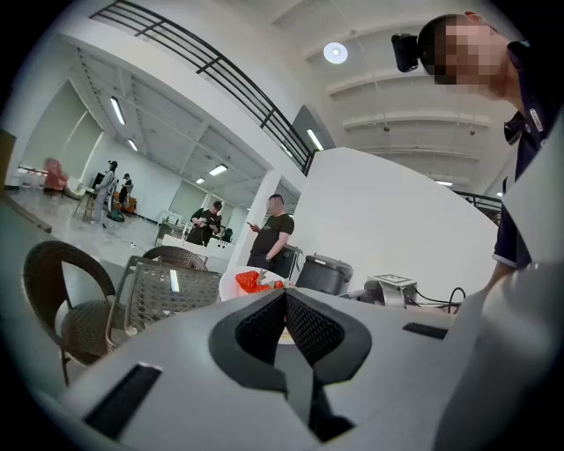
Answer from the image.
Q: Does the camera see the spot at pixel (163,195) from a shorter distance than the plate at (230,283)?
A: Nope
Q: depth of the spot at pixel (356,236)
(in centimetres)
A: 199.6
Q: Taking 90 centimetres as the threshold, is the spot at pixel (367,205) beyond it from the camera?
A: Yep
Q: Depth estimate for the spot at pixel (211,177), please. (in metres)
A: 4.399
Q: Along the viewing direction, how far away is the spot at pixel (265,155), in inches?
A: 84.5
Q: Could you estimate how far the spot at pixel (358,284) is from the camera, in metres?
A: 1.718
